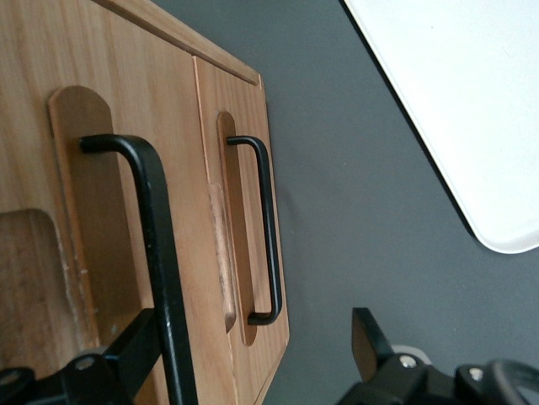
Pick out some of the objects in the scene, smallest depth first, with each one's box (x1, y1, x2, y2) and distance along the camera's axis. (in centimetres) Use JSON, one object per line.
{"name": "wooden cabinet", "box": [0, 0, 288, 404], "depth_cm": 13.0}
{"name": "white tray", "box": [344, 0, 539, 253], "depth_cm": 33.3}

